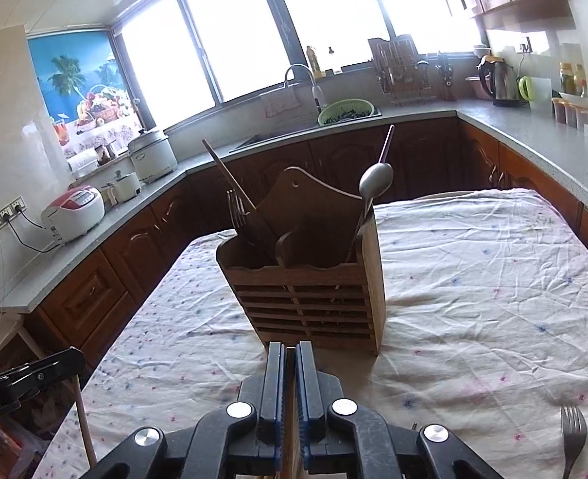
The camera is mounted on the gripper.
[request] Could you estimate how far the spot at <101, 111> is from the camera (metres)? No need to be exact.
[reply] About 1.6 meters
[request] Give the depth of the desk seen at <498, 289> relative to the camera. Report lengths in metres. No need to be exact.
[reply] About 0.3 meters
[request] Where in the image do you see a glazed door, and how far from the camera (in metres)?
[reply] No glazed door in view
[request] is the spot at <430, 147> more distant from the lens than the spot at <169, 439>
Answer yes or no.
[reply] Yes
